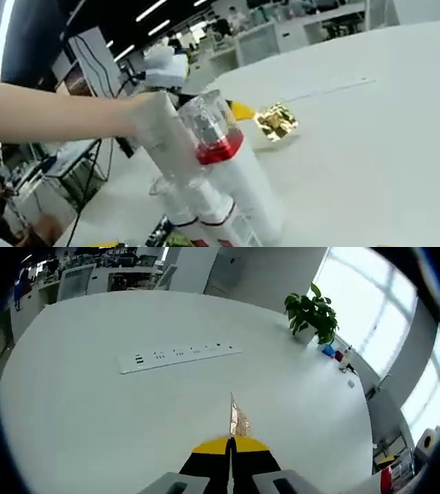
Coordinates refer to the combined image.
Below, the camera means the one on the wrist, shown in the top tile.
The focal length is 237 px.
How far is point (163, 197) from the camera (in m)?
0.191
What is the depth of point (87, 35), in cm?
375.8
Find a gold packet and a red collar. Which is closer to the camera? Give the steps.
Gold packet: at (274, 123), depth ≈ 40.1 cm
Red collar: at (222, 150), depth ≈ 18.7 cm
Depths: 18.7 < 40.1
Closer: red collar
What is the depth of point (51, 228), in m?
1.194
